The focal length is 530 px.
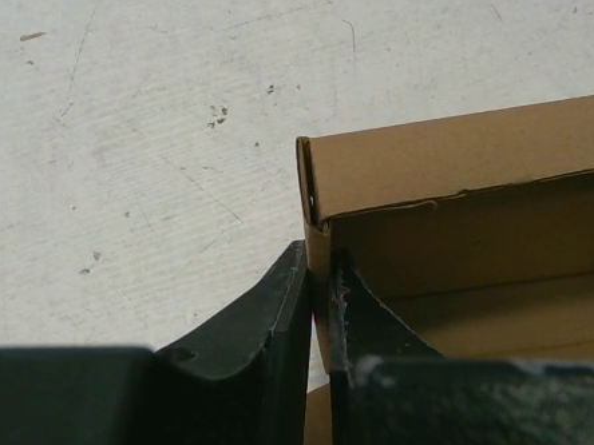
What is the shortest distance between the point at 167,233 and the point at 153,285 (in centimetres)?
2.1

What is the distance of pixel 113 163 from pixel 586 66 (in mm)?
207

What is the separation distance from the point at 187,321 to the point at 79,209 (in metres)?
0.068

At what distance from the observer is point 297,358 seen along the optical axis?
0.287 feet

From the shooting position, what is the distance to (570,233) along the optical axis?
152 mm

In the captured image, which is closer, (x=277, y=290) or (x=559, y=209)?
(x=277, y=290)

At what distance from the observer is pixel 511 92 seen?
0.214m

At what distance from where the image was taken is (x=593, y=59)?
21.5 centimetres

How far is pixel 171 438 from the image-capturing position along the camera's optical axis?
0.123 ft

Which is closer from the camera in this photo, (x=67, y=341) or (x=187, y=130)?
(x=67, y=341)

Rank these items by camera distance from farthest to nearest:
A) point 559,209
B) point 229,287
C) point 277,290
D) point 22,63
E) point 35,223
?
point 22,63
point 35,223
point 229,287
point 559,209
point 277,290

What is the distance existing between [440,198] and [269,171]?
11.4 cm

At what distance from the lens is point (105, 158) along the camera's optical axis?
0.227 m

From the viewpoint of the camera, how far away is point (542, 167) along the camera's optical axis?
0.354 feet

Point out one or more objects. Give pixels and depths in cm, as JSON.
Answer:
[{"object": "scuffed white table", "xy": [114, 71], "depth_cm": 24.6}, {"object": "paper box", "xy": [515, 158], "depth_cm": 11.0}]

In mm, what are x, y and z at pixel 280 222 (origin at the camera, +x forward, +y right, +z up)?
(205, -6, 0)

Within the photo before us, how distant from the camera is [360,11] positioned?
24.2 cm

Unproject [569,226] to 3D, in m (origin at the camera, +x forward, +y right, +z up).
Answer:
(0.148, 0.080, -0.001)
